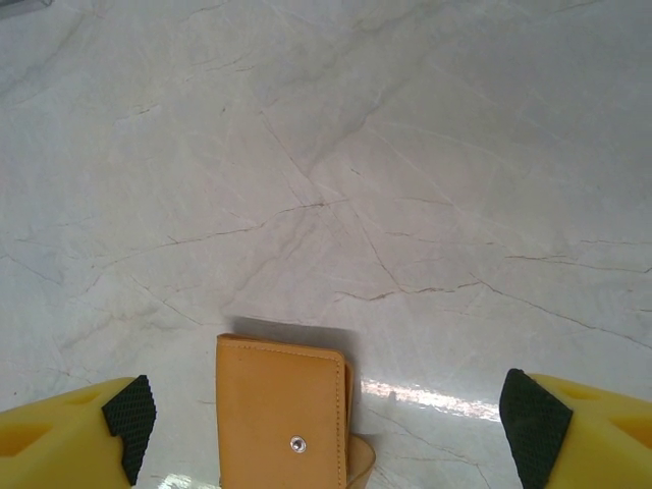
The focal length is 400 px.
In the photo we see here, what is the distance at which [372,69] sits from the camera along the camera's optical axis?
18.3 cm

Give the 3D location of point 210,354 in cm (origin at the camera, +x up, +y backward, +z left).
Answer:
(-6.4, -23.8, 6.6)

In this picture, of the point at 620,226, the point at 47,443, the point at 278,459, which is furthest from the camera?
the point at 278,459

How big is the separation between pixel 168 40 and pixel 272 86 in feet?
0.243

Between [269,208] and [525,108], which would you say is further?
[269,208]

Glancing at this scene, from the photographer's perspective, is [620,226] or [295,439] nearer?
[620,226]

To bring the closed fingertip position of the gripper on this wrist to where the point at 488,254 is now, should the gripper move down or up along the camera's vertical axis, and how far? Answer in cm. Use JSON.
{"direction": "up", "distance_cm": 3.2}

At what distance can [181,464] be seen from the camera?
0.258m

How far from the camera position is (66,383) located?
0.964 feet

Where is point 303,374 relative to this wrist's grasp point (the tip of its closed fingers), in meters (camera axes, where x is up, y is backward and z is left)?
(-0.029, -0.107, 0.011)

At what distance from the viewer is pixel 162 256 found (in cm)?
24.4

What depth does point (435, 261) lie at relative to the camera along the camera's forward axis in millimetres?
182

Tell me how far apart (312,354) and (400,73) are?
0.137m

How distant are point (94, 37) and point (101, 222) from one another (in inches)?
4.53

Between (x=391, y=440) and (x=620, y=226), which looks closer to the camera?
(x=620, y=226)

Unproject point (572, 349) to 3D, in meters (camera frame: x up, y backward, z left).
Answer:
(-0.043, -0.165, -0.104)

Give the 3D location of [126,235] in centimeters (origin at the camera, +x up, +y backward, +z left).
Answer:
(0.6, -25.3, 12.4)

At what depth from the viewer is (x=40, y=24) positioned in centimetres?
26.2

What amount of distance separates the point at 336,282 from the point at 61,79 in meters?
0.227

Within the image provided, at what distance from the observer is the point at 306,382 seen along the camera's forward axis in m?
0.199

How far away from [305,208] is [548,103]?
11.5 cm

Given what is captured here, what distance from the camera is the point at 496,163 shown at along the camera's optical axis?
0.551 feet

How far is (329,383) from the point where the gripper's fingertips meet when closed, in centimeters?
10.7

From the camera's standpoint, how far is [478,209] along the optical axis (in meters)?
0.172

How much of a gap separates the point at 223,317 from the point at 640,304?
19.7cm

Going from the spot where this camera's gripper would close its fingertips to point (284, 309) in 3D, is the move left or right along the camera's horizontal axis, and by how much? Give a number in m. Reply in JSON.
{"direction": "left", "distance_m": 0.021}

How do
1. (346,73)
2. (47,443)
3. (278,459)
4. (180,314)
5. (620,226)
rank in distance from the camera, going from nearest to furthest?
(47,443) < (620,226) < (346,73) < (278,459) < (180,314)
